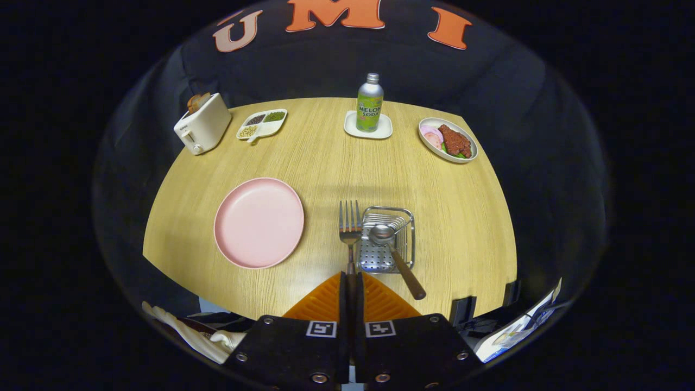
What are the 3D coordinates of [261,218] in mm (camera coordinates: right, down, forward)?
(-185, 36, 332)

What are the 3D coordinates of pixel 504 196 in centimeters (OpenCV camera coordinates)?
(44.7, -2.0, 38.0)

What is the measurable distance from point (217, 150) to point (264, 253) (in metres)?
0.435

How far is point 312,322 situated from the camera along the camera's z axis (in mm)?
65

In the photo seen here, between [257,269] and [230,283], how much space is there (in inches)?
3.11

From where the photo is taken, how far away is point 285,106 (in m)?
0.547

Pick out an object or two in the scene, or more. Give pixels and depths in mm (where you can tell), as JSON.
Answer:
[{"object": "spoon", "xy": [395, 256]}, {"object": "wire cutlery holder", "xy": [410, 239]}, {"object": "white toaster", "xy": [202, 129]}, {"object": "soda bottle", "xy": [370, 105], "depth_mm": 364}, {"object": "pink plate", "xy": [259, 221], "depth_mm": 328}, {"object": "fork", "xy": [350, 228]}]

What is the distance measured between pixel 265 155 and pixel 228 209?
193 mm

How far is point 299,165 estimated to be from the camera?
1.334ft

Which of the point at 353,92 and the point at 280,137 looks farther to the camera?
the point at 353,92

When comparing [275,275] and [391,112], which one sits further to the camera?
[391,112]

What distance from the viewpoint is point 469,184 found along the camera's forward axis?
0.396m

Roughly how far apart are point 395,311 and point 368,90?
44.3cm

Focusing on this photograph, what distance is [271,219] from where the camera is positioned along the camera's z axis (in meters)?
0.332

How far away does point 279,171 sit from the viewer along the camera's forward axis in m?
0.398

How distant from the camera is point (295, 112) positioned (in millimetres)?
524

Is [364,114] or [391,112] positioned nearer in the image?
[364,114]

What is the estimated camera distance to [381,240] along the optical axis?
29.7 centimetres
